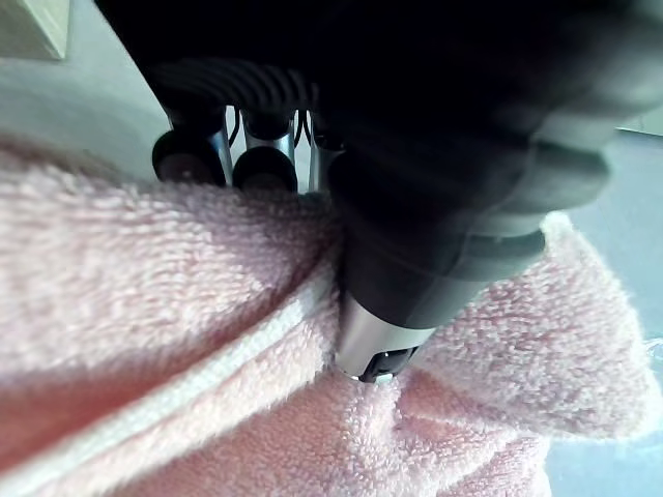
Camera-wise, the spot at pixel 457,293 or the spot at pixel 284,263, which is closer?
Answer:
The spot at pixel 457,293
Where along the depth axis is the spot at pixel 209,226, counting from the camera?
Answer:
Approximately 9.5 centimeters
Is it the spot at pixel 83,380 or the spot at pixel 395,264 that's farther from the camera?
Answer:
The spot at pixel 83,380
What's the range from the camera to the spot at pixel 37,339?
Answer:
Approximately 8.4 centimeters
